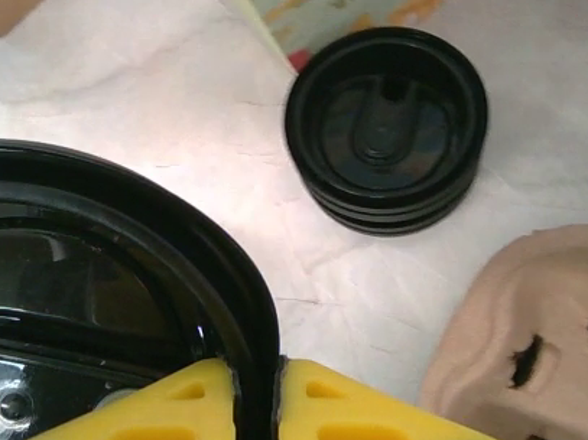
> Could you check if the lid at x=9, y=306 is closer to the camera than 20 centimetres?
Yes.
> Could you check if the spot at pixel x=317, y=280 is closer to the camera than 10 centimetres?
No.
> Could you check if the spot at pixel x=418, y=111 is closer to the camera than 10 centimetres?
No.
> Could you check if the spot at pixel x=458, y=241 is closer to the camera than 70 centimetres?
Yes.
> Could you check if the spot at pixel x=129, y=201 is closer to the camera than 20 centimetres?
Yes.
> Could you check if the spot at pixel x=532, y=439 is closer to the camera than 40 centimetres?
Yes.
